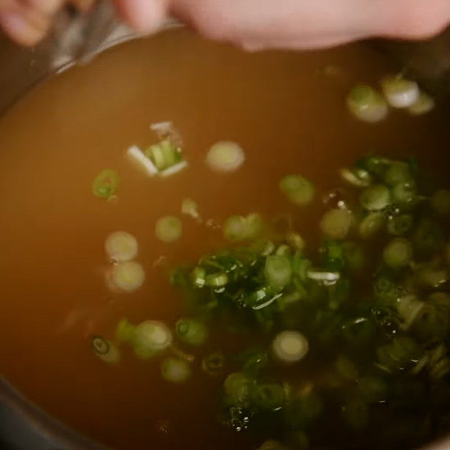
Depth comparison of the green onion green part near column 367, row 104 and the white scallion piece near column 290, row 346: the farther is the green onion green part.
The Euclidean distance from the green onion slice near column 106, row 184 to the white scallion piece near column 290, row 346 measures 2.8 in.
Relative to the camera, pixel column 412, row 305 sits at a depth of 12.8 in.
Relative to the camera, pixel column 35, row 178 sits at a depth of 13.9 in.
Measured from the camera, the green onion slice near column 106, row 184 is 13.7 in away.
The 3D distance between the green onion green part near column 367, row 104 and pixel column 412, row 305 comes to 2.8 in.
